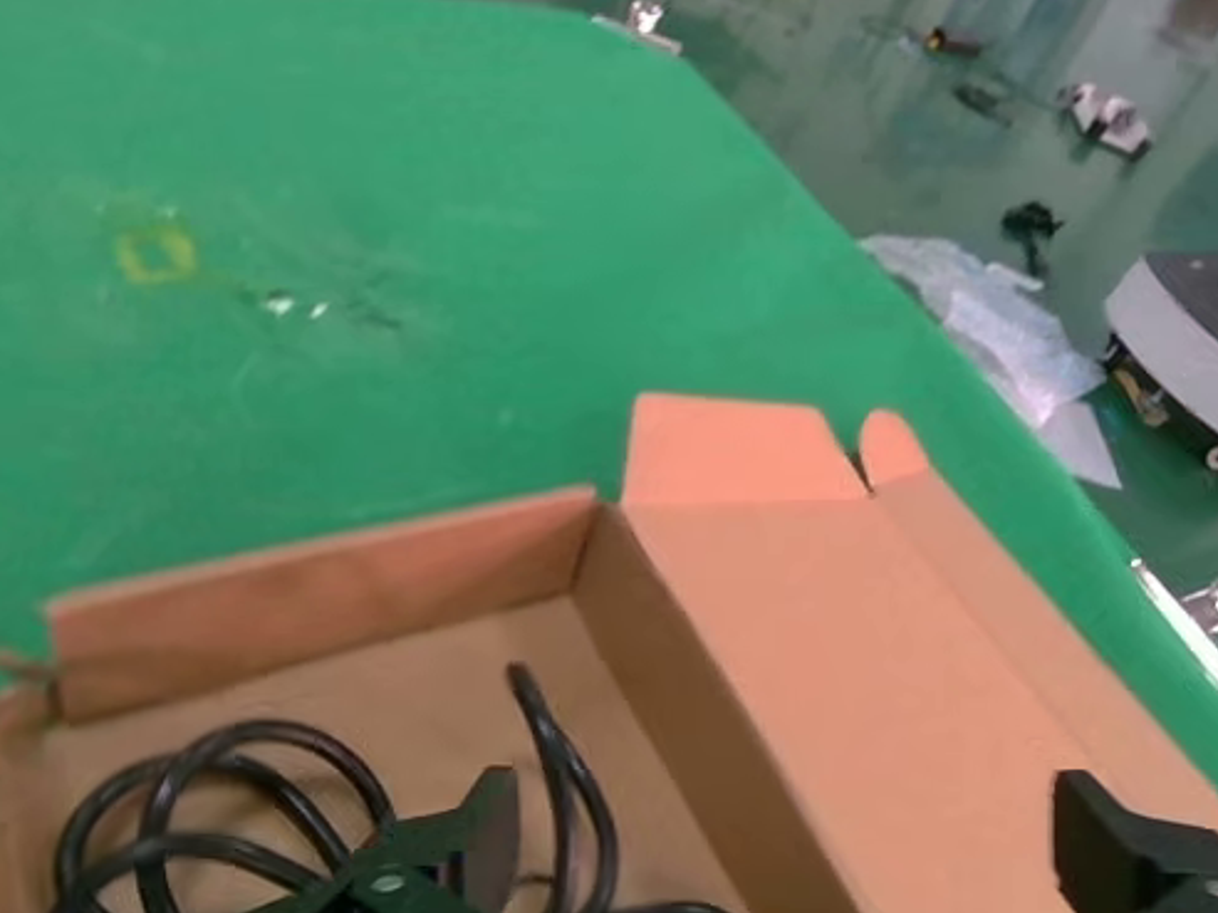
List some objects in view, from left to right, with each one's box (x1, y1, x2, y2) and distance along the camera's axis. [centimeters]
1. clear plastic bag: [862, 235, 1104, 428], 212.7 cm
2. white mobile robot: [1060, 82, 1151, 161], 355.7 cm

